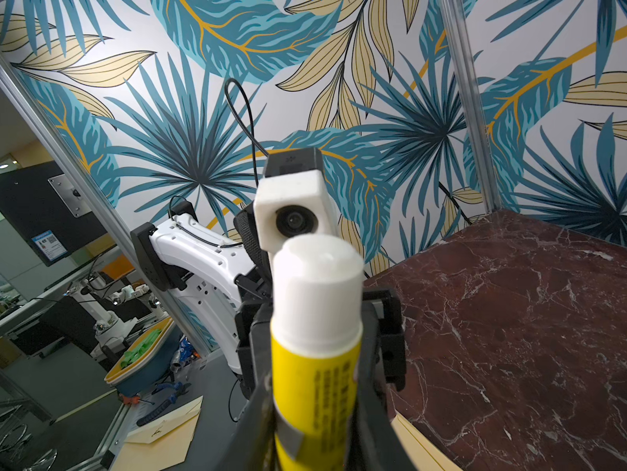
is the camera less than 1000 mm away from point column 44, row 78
yes
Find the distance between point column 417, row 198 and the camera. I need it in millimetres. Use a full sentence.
Point column 417, row 198 lies at roughly 823 mm from the camera.
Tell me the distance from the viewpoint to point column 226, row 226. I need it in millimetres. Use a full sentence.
Along the camera's viewing axis, point column 226, row 226 is 761 mm out.
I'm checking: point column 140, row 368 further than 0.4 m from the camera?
yes
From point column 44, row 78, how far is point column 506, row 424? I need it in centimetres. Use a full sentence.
Measured point to point, point column 44, row 78 and point column 506, row 424 are 108.6 cm apart.
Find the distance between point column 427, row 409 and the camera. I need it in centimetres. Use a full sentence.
From the viewpoint of this photo, point column 427, row 409 is 45.2 cm away.
